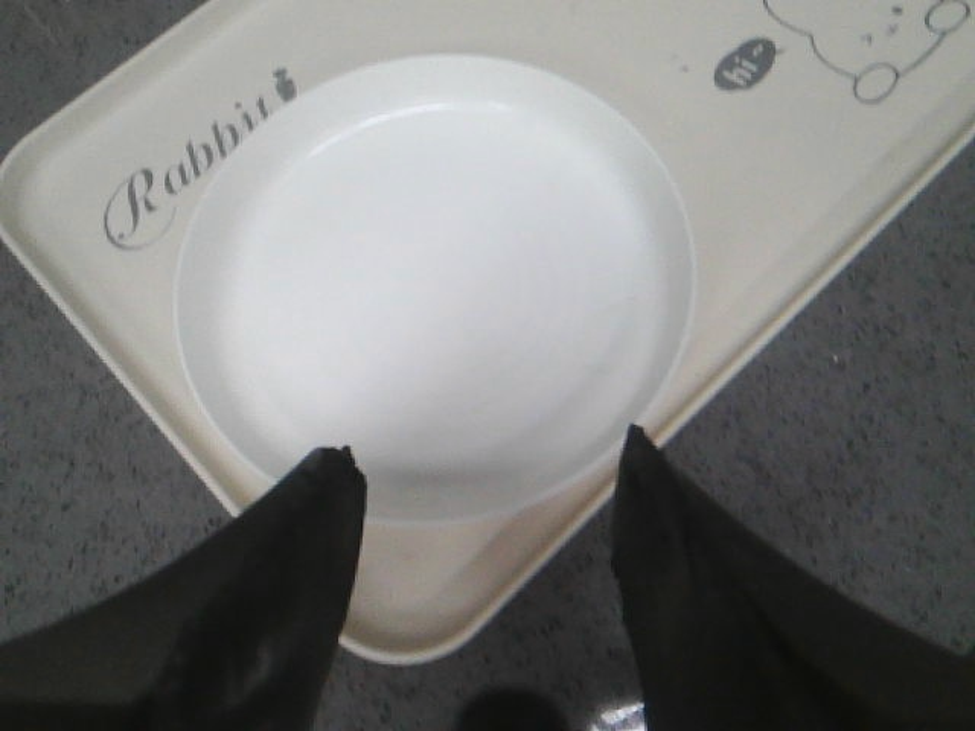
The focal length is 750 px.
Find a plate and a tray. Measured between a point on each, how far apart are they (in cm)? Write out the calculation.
Plate: pixel (434, 273), depth ≈ 28.3 cm
Tray: pixel (797, 125), depth ≈ 29.6 cm
Gap across the image ≈ 15.3 cm
Depth gap = 29.6 − 28.3 = 1.3 cm
Distance = √(gap across the image² + depth gap²) = √(15.3² + 1.3²) = 15.4 cm
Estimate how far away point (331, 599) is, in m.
0.108
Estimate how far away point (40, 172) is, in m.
0.309
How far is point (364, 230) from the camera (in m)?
0.290
